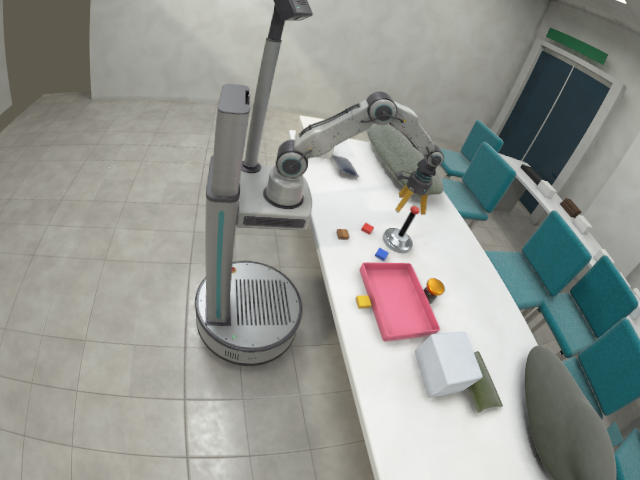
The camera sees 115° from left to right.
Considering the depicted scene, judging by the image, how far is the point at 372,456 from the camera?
0.785m

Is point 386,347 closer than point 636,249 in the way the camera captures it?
Yes

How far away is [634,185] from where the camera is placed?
2338 millimetres

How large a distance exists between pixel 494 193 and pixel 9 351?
351.1cm

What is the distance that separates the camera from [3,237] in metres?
1.566

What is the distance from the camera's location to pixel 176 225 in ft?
7.097

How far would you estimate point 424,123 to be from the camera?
463.9 centimetres

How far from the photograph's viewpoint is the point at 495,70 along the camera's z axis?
4.054 m

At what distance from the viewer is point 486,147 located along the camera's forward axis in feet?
7.708

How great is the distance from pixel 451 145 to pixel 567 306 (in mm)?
3791

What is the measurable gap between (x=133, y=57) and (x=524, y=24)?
18.482ft

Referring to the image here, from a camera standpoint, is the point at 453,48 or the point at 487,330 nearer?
the point at 487,330

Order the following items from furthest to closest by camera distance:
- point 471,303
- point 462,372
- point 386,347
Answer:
1. point 471,303
2. point 386,347
3. point 462,372

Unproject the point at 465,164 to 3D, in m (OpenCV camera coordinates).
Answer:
(1.528, -0.793, 3.057)

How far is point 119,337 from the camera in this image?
57.82 inches

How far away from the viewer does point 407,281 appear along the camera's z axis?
132.2 cm

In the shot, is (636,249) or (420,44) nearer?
(636,249)

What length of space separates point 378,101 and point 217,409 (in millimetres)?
1511

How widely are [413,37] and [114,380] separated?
4.745m

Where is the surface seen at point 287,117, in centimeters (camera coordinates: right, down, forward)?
(-42.4, -160.0, 395.3)

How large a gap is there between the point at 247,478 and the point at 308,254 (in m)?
1.536

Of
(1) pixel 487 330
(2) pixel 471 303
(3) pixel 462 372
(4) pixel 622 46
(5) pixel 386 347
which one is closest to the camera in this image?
(3) pixel 462 372

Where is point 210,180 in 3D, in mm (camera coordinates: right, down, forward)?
(-361, -196, 998)
